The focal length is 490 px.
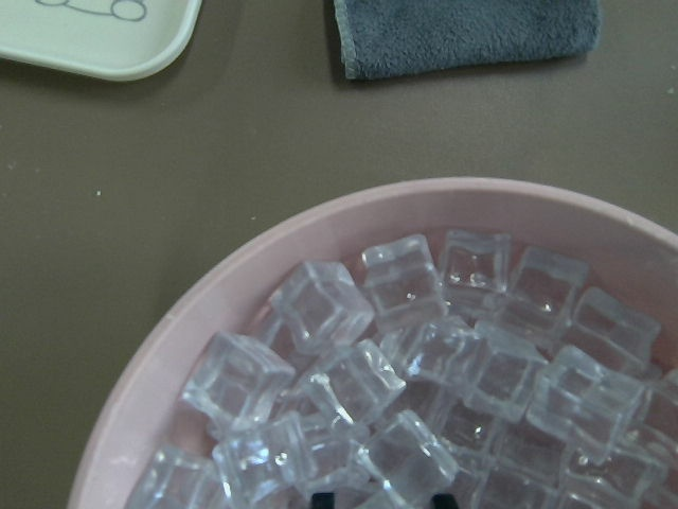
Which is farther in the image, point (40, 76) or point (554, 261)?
point (40, 76)

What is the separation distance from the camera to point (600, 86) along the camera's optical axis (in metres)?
0.237

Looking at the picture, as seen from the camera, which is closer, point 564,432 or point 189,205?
point 564,432

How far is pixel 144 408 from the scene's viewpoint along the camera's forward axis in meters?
0.139

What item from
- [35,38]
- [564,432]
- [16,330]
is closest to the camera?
[564,432]

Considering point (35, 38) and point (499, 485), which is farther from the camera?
point (35, 38)

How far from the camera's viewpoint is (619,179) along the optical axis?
230 mm

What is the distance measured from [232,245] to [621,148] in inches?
7.45

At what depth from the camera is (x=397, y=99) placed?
0.238 m

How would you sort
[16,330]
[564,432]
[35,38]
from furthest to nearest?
[35,38] → [16,330] → [564,432]

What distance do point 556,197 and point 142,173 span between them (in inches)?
7.26

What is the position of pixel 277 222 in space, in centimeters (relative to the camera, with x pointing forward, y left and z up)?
(22.9, 2.9, 1.4)

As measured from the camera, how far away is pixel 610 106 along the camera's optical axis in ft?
0.772

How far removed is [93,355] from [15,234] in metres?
0.070

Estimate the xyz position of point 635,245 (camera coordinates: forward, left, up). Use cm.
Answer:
(13.8, -8.3, 0.2)

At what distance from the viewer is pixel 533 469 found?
155 mm

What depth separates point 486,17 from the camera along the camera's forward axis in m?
0.231

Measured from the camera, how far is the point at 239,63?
0.796ft

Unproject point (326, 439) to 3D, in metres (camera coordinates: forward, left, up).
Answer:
(0.158, 0.004, -0.060)

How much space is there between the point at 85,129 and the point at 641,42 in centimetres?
27.6

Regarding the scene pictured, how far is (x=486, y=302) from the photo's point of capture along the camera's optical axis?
0.159 metres

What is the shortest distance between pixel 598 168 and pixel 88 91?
249 millimetres

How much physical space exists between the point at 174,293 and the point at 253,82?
0.109 meters
